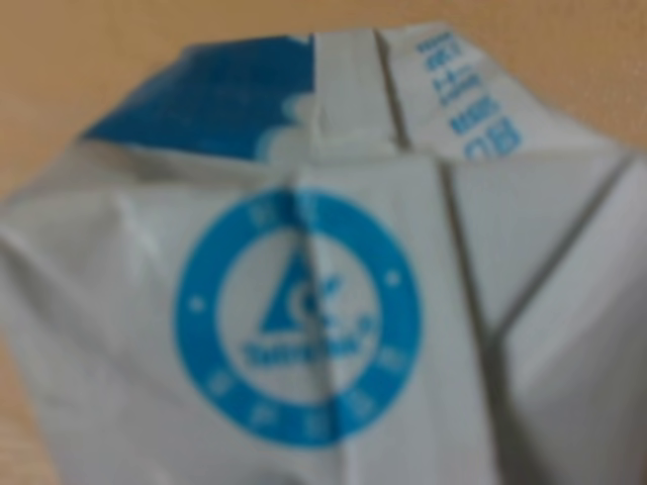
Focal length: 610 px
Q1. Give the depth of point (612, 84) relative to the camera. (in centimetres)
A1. 20.1

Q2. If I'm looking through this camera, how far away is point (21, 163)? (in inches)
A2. 9.7

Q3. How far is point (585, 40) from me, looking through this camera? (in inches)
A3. 8.0

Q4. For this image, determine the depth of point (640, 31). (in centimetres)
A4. 19.9

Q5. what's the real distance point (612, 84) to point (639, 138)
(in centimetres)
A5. 2.0

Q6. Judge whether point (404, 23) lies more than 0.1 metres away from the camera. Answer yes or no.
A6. Yes.

